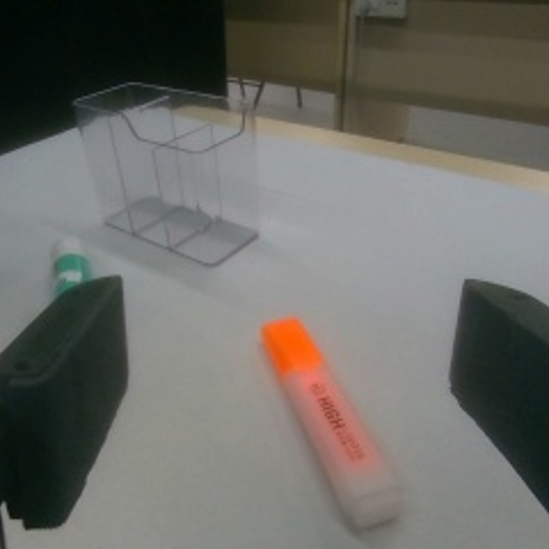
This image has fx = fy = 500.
Find the true width of the orange highlighter. Answer in mm. Answer: 24 mm
depth from camera for the orange highlighter
Answer in mm. Answer: 197 mm
Where along the depth axis is the organizer, counting from the camera in mm? Answer: 342 mm
